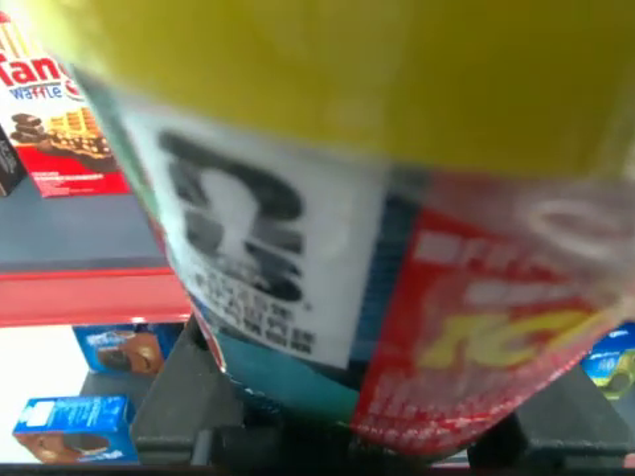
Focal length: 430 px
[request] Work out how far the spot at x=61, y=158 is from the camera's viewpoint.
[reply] 328 millimetres
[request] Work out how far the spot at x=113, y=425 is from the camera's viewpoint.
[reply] 530 millimetres
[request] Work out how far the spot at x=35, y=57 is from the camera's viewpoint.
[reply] 282 millimetres
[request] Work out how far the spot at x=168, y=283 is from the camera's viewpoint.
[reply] 292 millimetres
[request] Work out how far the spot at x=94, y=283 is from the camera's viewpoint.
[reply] 288 millimetres
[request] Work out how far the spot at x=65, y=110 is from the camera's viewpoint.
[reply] 306 millimetres
